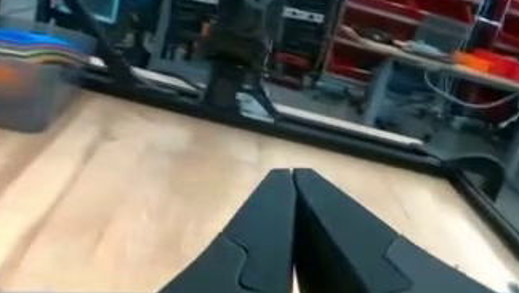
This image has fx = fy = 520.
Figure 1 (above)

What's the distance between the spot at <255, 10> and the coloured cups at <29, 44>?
0.28 m
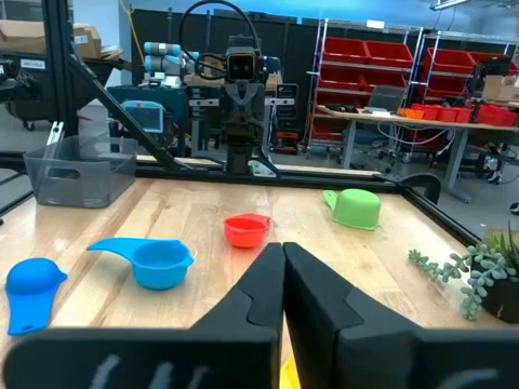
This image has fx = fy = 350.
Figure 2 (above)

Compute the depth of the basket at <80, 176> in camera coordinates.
0.54 m
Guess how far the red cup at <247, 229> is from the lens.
0.50 m
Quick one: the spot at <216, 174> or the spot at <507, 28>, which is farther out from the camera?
The spot at <507, 28>
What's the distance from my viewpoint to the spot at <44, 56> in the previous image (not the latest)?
0.60 m
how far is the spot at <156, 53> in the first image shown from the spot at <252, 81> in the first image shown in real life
2.17 m
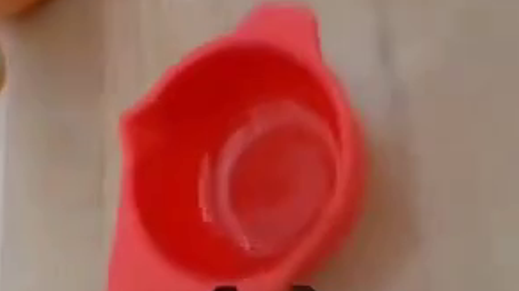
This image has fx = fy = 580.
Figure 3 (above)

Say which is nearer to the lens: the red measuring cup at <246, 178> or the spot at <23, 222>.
The red measuring cup at <246, 178>
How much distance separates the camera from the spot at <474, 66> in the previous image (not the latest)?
4.05 m
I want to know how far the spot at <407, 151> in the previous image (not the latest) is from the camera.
4.40 m
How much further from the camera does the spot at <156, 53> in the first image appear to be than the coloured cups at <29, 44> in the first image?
2.20 m
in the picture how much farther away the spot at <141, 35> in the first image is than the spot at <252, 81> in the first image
2.02 m
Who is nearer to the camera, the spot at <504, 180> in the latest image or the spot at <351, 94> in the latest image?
The spot at <504, 180> in the latest image
